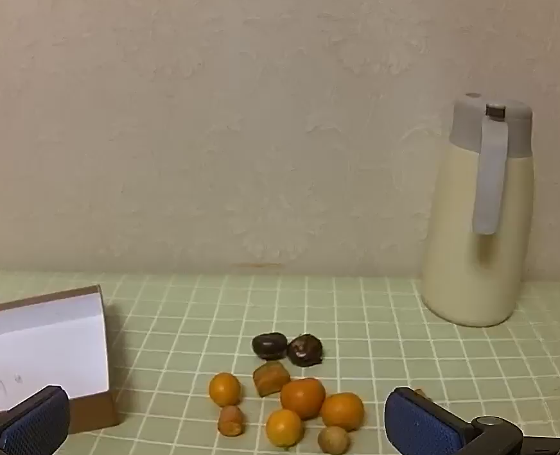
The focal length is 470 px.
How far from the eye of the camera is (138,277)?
26.87 inches

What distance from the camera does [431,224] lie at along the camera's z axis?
586 mm

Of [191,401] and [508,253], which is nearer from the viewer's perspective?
[191,401]

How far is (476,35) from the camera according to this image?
557mm

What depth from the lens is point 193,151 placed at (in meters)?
0.640

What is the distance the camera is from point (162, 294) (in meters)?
0.642

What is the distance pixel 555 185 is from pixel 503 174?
0.251m

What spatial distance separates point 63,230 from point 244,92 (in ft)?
1.147

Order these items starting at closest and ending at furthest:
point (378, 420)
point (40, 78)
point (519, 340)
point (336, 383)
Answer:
point (378, 420) → point (336, 383) → point (519, 340) → point (40, 78)

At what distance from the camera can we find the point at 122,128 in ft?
2.067

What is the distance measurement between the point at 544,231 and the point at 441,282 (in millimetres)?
232

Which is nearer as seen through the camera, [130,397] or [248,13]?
[130,397]

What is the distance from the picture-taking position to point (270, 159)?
64.1 cm

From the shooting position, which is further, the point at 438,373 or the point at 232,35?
the point at 232,35

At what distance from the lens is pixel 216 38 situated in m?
0.579

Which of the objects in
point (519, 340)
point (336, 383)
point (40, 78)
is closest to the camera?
point (336, 383)

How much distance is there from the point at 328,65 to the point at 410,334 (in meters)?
0.347

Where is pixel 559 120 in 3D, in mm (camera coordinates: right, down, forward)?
(397, -158, 589)

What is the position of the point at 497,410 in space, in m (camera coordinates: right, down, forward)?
(0.228, 0.180, 0.432)

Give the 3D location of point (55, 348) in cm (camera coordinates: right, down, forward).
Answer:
(-27.0, 14.4, 52.4)

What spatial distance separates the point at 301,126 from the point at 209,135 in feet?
0.403

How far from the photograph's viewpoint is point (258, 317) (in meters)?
0.592

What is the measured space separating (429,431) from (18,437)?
0.093 m
